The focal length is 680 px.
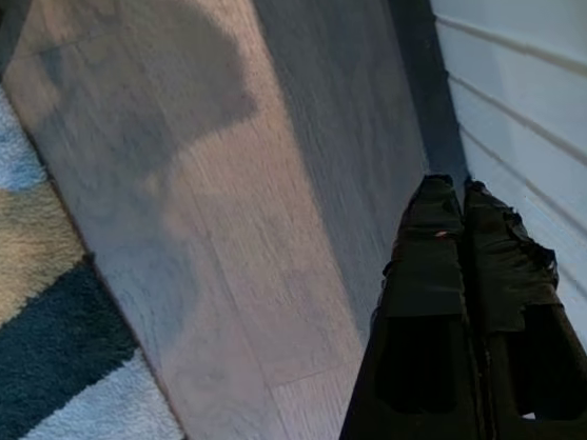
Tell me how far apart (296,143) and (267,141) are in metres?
0.022

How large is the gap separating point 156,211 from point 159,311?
0.086 metres

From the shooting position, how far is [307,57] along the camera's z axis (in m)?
0.504

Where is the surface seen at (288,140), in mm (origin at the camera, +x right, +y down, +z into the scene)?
(-2, -61, 526)

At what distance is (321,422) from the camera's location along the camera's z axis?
0.619 m

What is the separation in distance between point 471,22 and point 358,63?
309mm

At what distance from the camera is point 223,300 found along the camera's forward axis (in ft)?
1.867

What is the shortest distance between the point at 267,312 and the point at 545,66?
447 mm

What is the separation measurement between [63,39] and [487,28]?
1.239 feet

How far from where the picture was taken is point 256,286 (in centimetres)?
56.8

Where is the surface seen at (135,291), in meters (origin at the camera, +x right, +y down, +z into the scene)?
(-0.122, 0.057, 0.561)

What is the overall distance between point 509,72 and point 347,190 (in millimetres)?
364

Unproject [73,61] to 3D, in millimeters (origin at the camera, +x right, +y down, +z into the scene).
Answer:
(-149, -110, 499)

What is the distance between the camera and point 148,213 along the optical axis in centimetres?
54.0

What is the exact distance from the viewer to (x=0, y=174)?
51.8 cm

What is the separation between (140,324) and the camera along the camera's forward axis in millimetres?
571

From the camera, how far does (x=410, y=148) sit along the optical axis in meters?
0.533

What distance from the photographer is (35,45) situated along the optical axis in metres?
0.494
